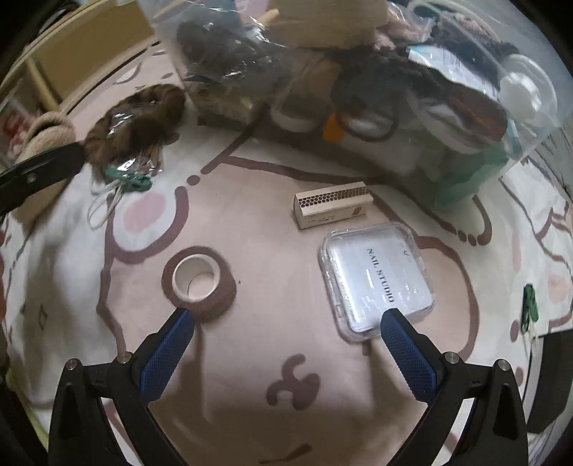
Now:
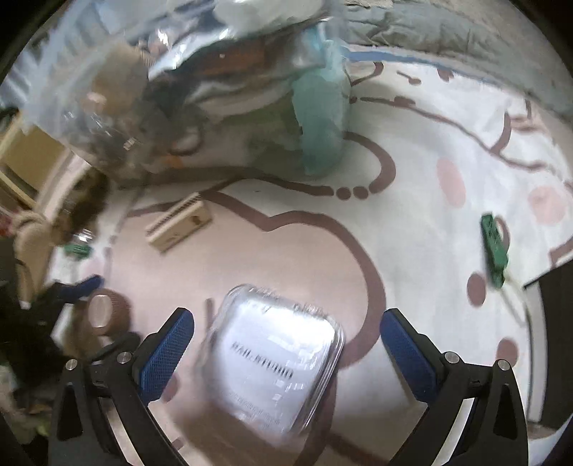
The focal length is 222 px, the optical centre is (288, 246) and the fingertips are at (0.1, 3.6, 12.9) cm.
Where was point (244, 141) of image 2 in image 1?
[416, 157]
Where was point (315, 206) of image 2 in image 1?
[446, 239]
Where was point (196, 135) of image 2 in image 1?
[381, 127]
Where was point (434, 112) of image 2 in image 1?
[513, 191]
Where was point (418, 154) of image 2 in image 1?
[503, 223]
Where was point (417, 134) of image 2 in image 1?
[504, 207]
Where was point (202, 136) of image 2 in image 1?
[391, 132]
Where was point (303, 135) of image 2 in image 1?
[463, 184]
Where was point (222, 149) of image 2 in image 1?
[395, 153]
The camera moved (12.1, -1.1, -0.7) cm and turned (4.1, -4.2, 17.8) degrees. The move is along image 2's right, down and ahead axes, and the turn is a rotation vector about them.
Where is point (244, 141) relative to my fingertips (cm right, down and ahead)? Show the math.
Match in image 1: (416, 157)
Lens distortion: too large to triangulate
Depth by eye ≈ 14.2 cm
Right of the camera ≈ -3.2 cm
Down from the camera ≈ -7.5 cm
Offset = (right, down, depth) - fingertips = (-3.2, -7.5, 14.2) - (0.1, 3.6, 12.9) = (-3.3, -11.1, 1.3) cm
Between the fingers? no
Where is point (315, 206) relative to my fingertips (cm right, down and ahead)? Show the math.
Match in image 1: (446, 239)
Lens distortion: too large to triangulate
Depth by eye ≈ 15.3 cm
Right of the camera = (x - centre x) * depth / focal length = (315 - 288) * 15.3 / 222 = 1.9 cm
Down from the camera = (y - centre y) * depth / focal length = (206 - 246) * 15.3 / 222 = -2.8 cm
Offset = (right, down, depth) - fingertips = (1.9, -2.8, 15.3) - (0.1, 3.6, 12.9) = (1.8, -6.4, 2.4) cm
Between the fingers? no
